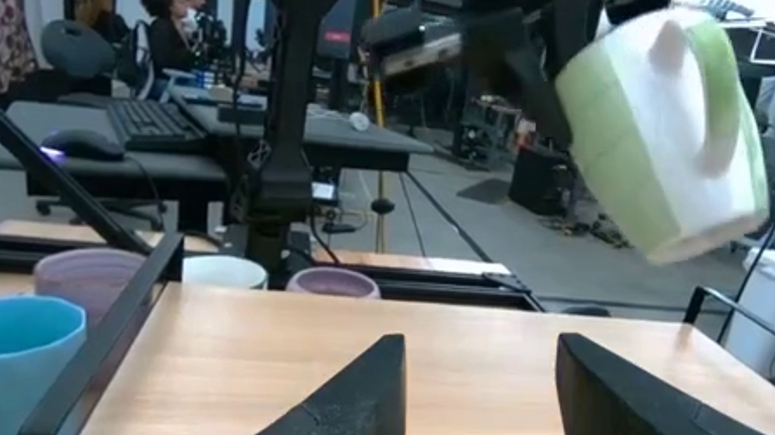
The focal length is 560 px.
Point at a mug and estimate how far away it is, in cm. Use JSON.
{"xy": [668, 148], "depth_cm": 27.3}
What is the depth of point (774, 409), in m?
0.355
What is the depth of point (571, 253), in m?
3.441
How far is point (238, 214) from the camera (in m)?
0.716
